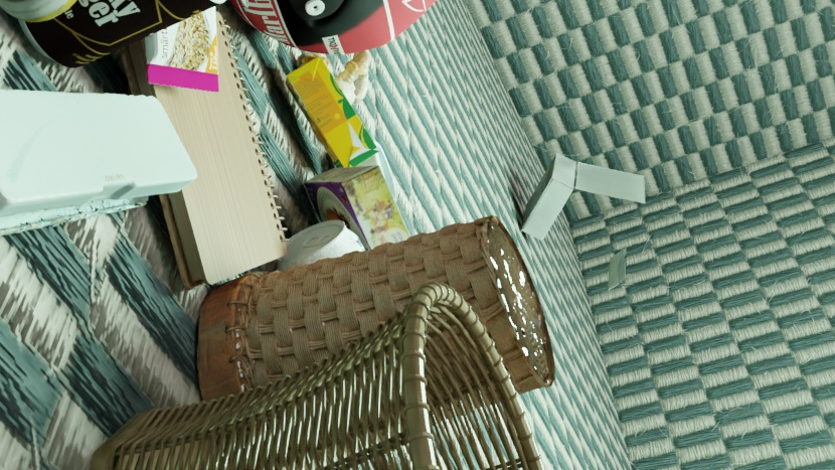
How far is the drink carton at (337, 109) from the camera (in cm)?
96.1
